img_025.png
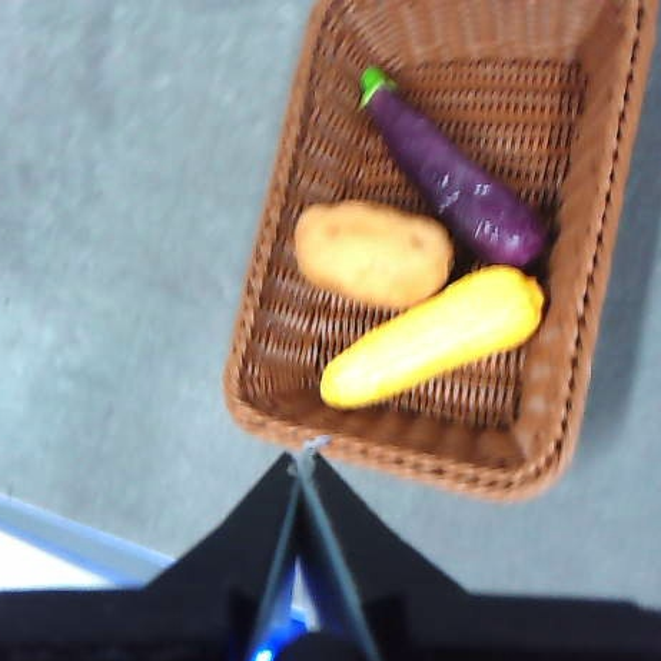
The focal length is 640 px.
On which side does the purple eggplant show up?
right
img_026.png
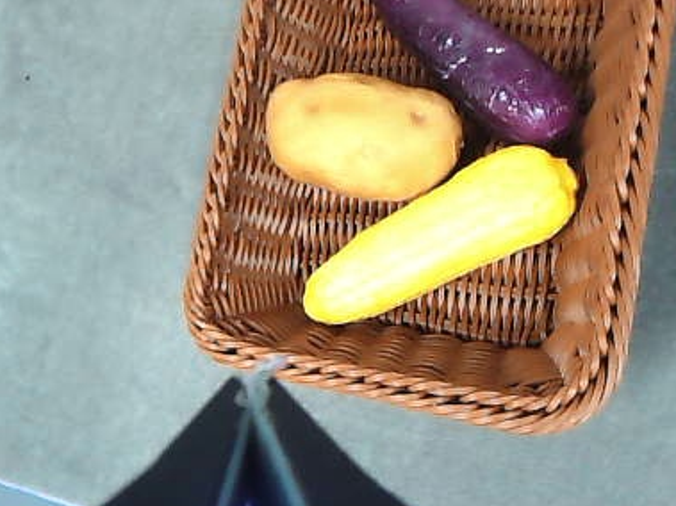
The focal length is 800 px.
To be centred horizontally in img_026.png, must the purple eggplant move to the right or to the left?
left
